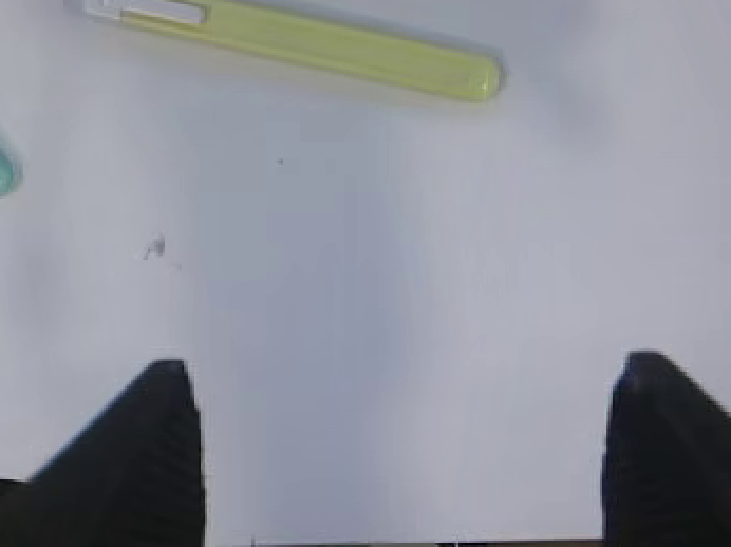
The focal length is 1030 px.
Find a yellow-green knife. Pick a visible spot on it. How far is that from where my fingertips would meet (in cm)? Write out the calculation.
Where the fingertips would meet: at (395, 386), depth ≈ 12.1 cm
Yellow-green knife: at (220, 20), depth ≈ 31.4 cm
Ahead = object depth − fingertip depth = 31.4 − 12.1 = 19.3 cm
Right of the fingertips ≈ -5.5 cm
Down from the fingertips ≈ -7.1 cm
Straight-line distance = √(ahead² + right² + down²) = √(19.3² + (-5.5)² + (-7.1)²) = 21.3 cm
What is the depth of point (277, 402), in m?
0.33
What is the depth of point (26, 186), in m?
0.33
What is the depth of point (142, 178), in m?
0.33
